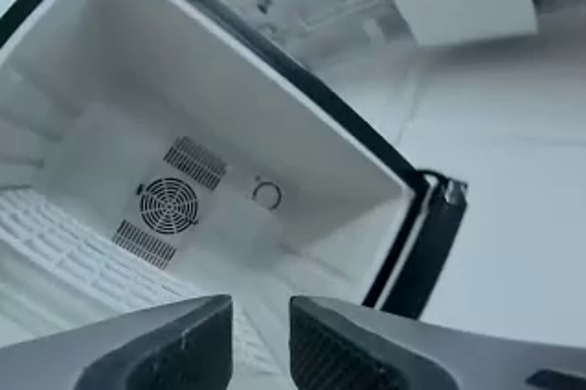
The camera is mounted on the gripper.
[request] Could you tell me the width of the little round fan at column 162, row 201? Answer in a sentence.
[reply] It measures about 8.1 cm.
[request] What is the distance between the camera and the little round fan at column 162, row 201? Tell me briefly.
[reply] 37.6 cm or so.
